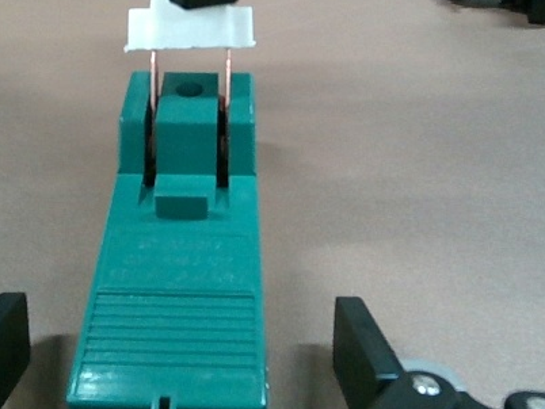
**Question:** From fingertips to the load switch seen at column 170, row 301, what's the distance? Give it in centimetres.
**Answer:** 4.3 cm.

